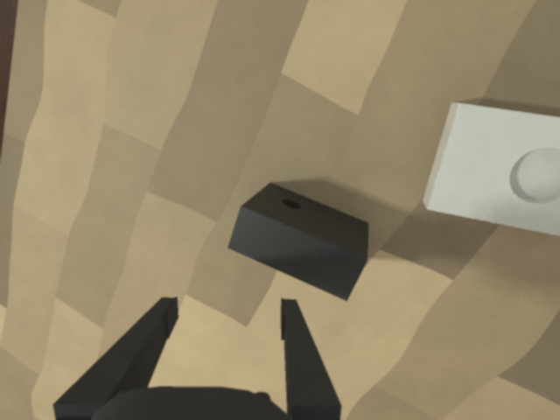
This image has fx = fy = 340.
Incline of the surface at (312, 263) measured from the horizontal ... 0°
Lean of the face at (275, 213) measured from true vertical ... 0°
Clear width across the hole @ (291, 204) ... 12 millimeters
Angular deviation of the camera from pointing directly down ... 23°
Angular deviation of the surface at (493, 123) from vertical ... 90°
